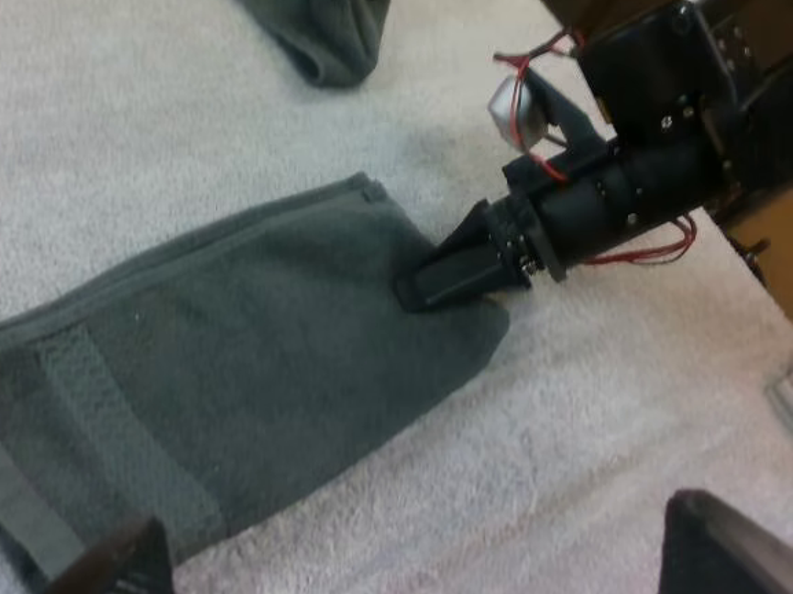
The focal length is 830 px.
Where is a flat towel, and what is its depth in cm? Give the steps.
Position in the image: (231, 363)
Edge pixels: (163, 243), (279, 510)
Apparent size = sqrt((279 - 163)**2 + (510 - 243)**2) = 291 px
True size ~ 13.3 cm
Distance from the camera = focal length * true size / apparent size = 830 * 13.3 / 291 = 37.9 cm
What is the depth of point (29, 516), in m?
0.31
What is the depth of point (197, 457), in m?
0.34
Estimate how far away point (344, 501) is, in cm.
36.1
